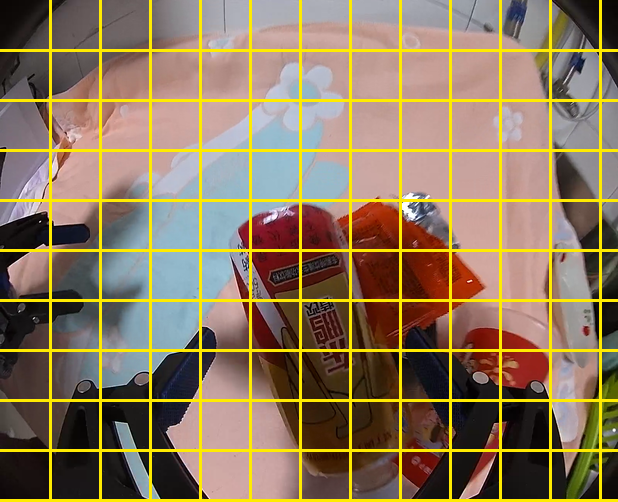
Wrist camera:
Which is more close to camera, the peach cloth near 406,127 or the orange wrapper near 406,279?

orange wrapper

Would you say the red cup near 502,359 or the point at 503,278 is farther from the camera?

point at 503,278

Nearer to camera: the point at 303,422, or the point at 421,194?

point at 303,422

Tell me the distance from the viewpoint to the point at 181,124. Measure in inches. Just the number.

10.3

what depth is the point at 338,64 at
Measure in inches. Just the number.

8.3

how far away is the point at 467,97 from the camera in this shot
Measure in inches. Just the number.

6.9

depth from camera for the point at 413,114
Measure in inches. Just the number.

8.5

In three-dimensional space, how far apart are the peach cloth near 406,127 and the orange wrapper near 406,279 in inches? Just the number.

7.4

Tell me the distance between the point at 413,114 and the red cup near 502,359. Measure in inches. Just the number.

10.1

